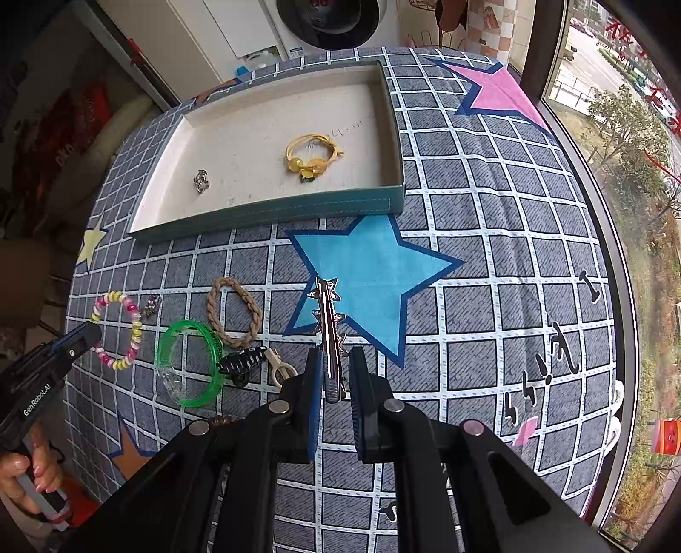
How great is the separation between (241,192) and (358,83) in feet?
0.66

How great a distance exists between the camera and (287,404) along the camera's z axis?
74 mm

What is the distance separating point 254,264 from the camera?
21.0 cm

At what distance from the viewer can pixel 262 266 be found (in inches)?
8.20

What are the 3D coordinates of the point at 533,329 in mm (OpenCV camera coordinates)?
(145, 29, 149)

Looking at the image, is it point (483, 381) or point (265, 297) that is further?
point (265, 297)

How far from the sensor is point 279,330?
191 millimetres

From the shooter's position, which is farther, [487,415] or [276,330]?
[276,330]

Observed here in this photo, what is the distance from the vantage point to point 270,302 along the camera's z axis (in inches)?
7.80

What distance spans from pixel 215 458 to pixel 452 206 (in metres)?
0.22

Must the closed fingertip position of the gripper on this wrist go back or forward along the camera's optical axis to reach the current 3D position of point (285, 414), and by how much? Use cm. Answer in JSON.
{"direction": "back", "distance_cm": 5.8}

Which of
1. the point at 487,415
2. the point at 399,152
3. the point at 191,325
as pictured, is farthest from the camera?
the point at 191,325

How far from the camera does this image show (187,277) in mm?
224

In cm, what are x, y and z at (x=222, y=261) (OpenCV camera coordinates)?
(-9.9, -2.6, 21.9)

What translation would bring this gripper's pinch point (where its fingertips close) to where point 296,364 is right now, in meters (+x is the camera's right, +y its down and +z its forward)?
(-0.027, 0.017, 0.052)

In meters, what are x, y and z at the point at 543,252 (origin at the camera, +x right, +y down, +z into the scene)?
(0.170, -0.031, 0.160)

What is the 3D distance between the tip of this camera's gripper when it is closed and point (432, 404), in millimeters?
80

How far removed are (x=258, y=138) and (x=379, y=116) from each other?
133 millimetres

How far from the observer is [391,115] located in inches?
7.56

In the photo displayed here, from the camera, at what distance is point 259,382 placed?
183 mm

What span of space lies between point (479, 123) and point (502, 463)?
0.954ft

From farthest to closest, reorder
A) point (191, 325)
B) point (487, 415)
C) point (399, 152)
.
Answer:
point (191, 325) → point (399, 152) → point (487, 415)

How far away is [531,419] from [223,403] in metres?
0.24

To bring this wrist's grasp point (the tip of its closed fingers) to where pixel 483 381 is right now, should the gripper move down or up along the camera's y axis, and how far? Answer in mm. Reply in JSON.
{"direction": "down", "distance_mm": 26}

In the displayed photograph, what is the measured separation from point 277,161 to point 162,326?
0.654 ft

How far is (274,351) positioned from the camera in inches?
7.30

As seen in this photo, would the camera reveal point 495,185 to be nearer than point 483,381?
No
